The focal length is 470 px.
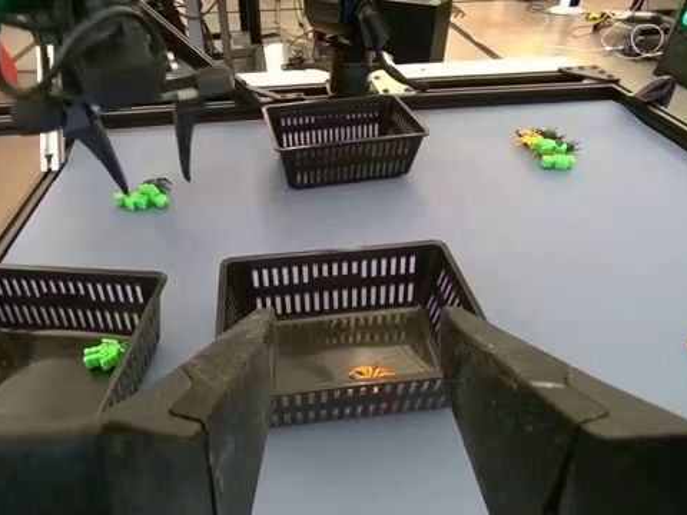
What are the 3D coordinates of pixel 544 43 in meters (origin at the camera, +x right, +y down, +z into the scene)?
(1.566, -1.674, 3.735)

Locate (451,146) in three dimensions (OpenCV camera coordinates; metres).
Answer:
(0.126, -0.130, 0.558)

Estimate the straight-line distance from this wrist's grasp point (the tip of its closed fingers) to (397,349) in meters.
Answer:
0.218

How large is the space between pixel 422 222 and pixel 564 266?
0.124m

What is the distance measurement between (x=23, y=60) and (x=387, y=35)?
3313mm

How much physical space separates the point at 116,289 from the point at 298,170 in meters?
0.218

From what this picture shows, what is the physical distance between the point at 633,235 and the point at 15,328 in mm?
510

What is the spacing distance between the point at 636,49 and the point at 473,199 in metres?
3.955

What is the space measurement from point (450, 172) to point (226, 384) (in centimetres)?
47.5

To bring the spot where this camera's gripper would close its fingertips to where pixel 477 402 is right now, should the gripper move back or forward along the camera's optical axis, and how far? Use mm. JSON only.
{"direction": "back", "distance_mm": 21}

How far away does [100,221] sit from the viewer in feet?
1.431

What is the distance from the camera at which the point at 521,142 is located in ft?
1.836

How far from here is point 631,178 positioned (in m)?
0.505

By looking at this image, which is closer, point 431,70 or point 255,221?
point 255,221

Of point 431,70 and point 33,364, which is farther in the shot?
point 431,70

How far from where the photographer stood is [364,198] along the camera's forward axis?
1.537 ft

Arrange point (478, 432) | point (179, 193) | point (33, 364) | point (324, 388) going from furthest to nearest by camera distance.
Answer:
point (179, 193) > point (33, 364) > point (324, 388) > point (478, 432)

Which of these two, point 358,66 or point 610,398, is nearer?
point 610,398

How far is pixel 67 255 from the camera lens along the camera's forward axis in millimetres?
396

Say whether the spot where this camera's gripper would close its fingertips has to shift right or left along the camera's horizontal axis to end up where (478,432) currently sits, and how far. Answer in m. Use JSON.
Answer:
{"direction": "right", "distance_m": 0.022}

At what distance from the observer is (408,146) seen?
46.9cm

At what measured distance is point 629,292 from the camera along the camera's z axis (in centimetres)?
37.1

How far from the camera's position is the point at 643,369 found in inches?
12.41

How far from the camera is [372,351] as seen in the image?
0.319m

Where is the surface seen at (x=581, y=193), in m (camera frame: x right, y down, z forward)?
(0.236, -0.064, 0.479)

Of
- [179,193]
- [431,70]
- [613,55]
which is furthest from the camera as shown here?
[613,55]

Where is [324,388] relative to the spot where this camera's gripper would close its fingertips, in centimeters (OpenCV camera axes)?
(-1.4, 5.1, 14.0)
